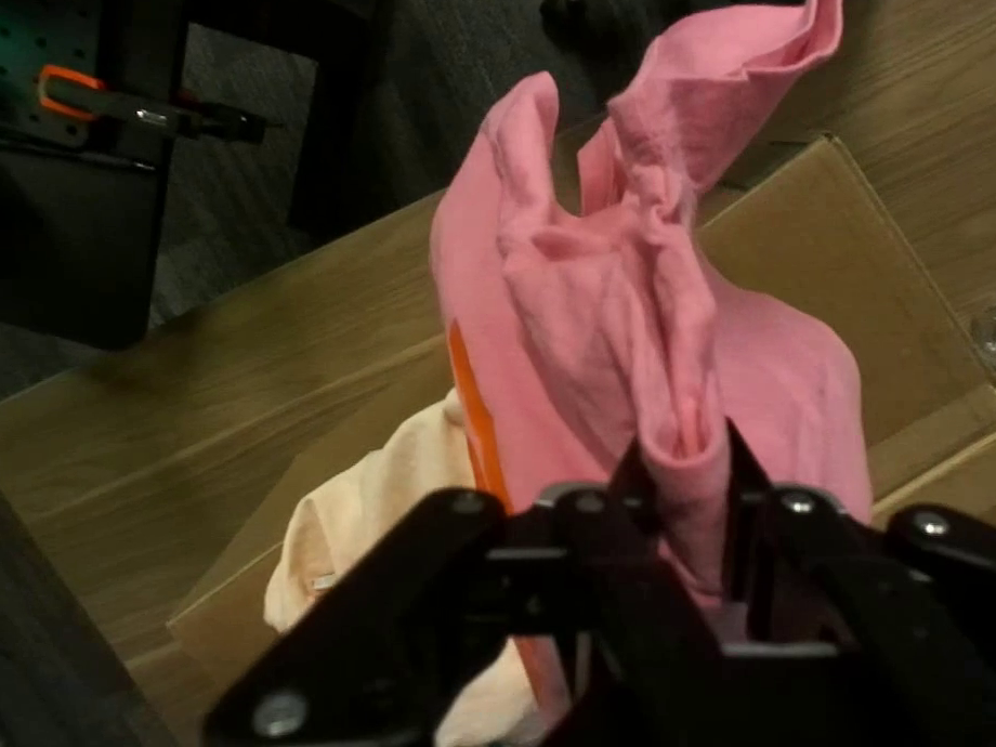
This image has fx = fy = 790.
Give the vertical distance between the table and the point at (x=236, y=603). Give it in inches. It's 10.5 inches up.
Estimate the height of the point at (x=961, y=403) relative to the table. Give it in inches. It's 10.5 inches up.
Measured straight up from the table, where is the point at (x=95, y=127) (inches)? Its height is 3.7 inches.
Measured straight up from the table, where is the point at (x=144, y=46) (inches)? Its height is 3.4 inches.
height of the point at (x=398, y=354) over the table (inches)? It's 0.0 inches up.
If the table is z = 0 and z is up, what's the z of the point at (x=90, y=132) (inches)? Its height is 3.7 inches.
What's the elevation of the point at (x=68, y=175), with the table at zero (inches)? It's 3.4 inches up.
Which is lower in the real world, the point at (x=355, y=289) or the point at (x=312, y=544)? The point at (x=355, y=289) is lower.
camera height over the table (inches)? It's 26.0 inches up.
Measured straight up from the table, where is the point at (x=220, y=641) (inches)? It's 10.5 inches up.
